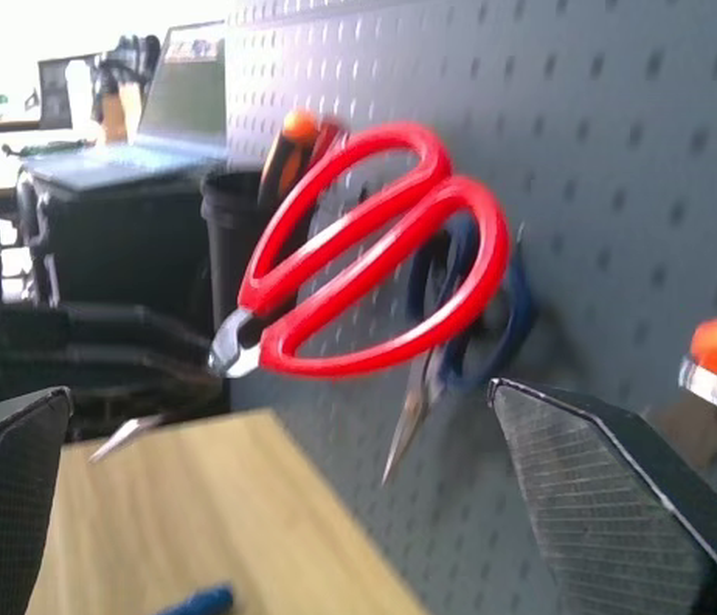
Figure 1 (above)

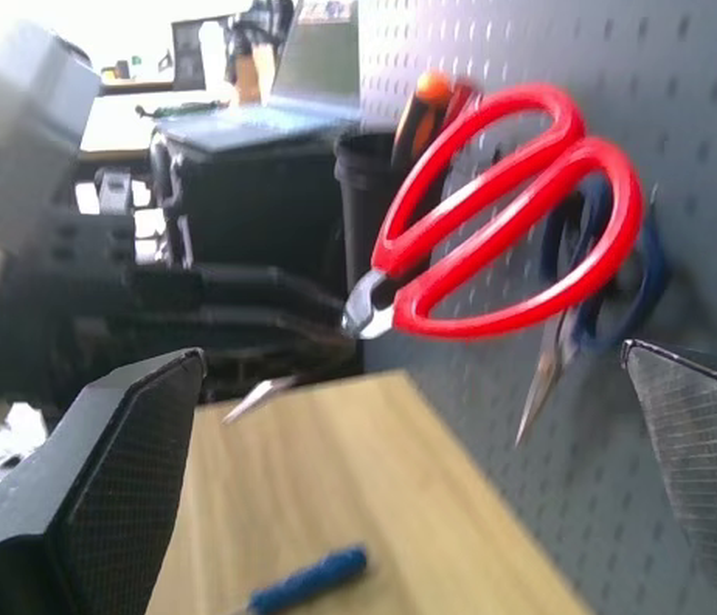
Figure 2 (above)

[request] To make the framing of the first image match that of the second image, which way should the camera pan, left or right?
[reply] Left
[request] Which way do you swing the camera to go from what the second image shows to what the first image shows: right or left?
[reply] Right
